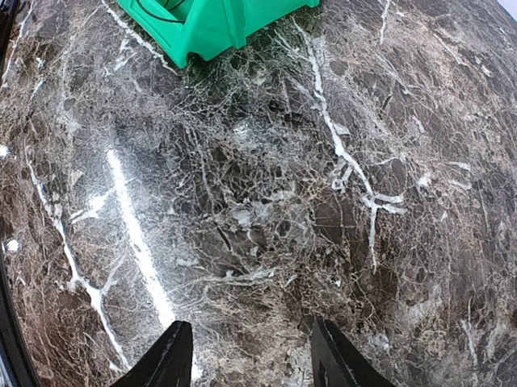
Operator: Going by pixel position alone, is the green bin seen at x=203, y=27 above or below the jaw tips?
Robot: Above.
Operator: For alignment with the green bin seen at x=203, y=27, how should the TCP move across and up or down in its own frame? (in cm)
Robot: 3.5 cm left, 12.1 cm up.
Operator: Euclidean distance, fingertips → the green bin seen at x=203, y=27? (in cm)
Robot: About 19.3 cm.
